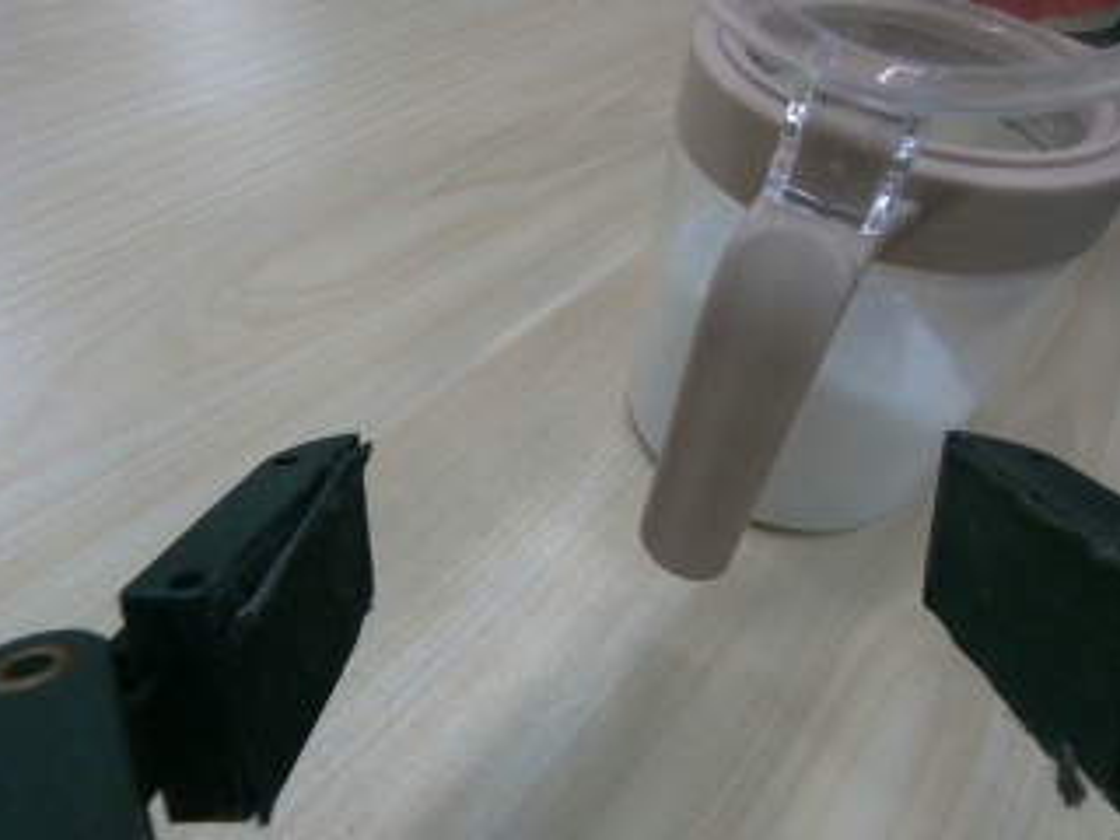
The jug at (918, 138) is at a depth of 4 inches.
